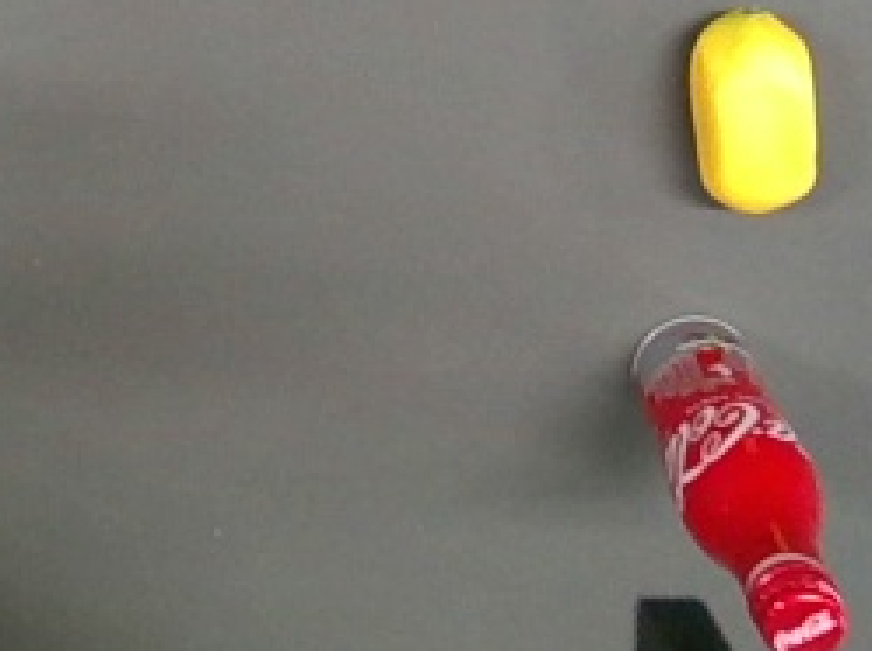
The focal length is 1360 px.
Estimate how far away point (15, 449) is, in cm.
63.0
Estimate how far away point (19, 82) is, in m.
0.577
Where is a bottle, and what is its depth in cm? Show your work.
Pixel: (737, 467)
Edges: (683, 520), (808, 457)
Apparent span = sqrt((808 - 683)^2 + (520 - 457)^2) = 140 px
Actual span: about 5.0 cm
Depth = focal length * actual span / apparent span = 1360 * 5.0 / 140 = 48.6 cm
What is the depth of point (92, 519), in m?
0.639
